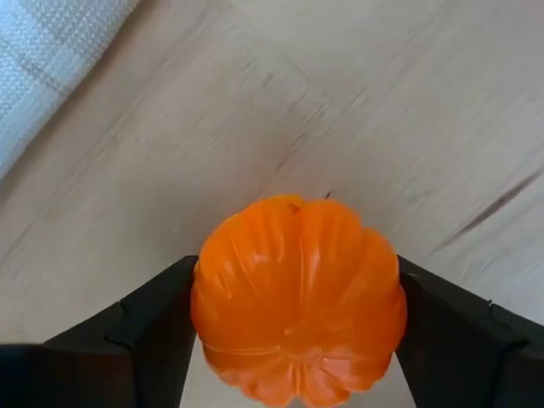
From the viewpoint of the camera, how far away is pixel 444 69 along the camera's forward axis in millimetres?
96

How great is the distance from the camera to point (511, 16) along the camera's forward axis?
0.313 feet

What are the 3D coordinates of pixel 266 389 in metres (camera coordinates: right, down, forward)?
(-0.001, 0.038, 0.074)

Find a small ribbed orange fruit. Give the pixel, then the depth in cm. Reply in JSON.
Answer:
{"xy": [299, 297], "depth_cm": 7.1}

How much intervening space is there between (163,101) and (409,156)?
0.216 ft

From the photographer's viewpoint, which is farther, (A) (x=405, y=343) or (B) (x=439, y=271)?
(B) (x=439, y=271)

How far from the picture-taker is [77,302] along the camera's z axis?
0.100 metres

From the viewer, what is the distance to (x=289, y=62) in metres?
0.094

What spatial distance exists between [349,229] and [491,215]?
0.169 ft

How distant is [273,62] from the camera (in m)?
0.093

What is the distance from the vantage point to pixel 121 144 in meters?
0.094

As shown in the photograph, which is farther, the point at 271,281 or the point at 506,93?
the point at 506,93

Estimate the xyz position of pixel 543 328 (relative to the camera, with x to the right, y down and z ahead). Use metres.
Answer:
(0.047, 0.022, 0.066)

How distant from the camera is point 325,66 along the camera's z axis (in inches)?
3.71

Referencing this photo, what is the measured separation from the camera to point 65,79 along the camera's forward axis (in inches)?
3.41

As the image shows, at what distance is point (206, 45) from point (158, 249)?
0.181 ft

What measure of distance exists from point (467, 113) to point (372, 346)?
6.5 centimetres
